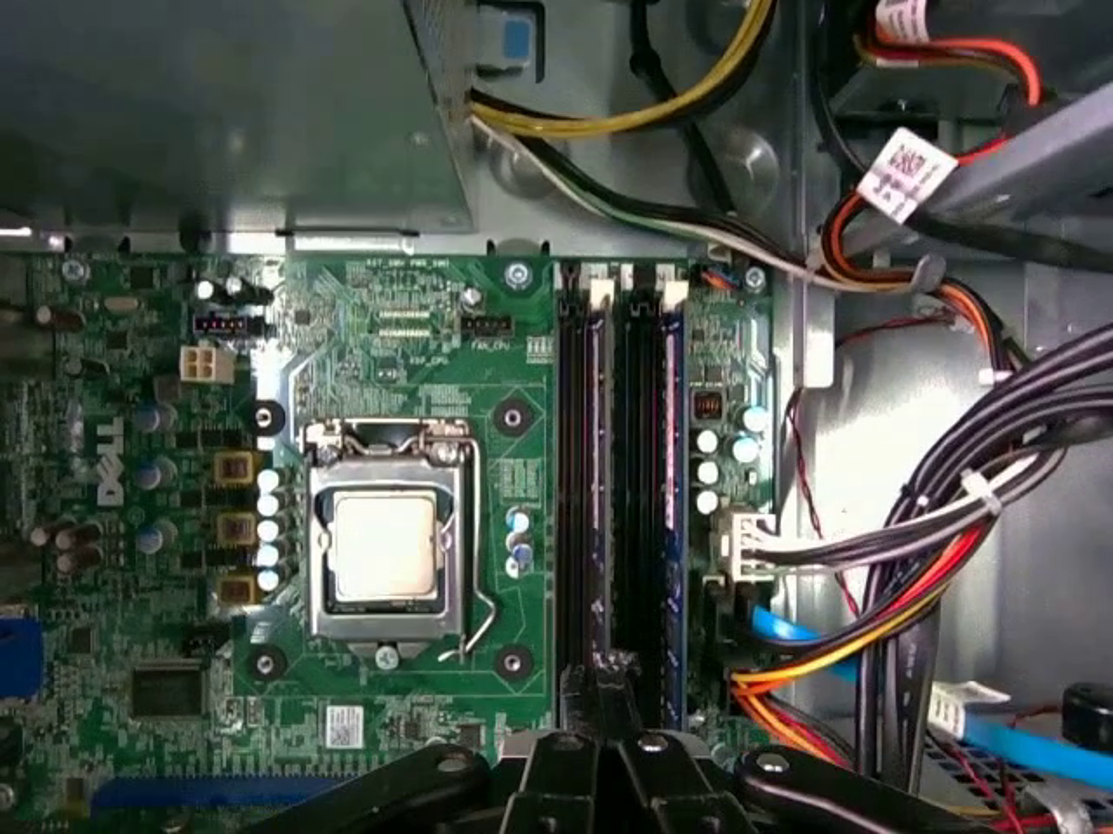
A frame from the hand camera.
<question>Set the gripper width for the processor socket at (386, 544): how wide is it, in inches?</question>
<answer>1.9 in</answer>
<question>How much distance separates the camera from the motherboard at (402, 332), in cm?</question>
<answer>20.8 cm</answer>
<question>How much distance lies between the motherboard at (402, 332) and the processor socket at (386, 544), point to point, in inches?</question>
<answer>2.5 in</answer>
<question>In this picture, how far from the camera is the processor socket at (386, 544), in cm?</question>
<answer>20.3 cm</answer>
